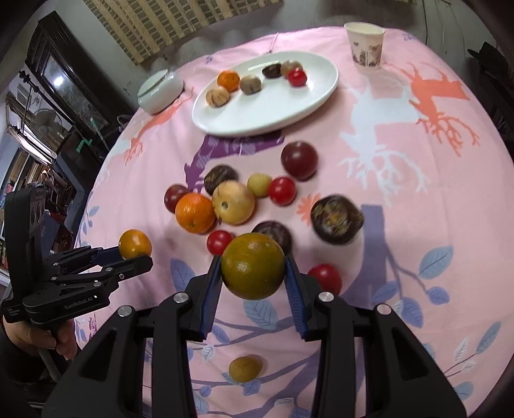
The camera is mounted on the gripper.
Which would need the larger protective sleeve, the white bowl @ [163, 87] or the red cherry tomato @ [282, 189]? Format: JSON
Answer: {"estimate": "the white bowl"}
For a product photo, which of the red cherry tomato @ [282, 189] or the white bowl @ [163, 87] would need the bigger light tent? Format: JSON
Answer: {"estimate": "the white bowl"}
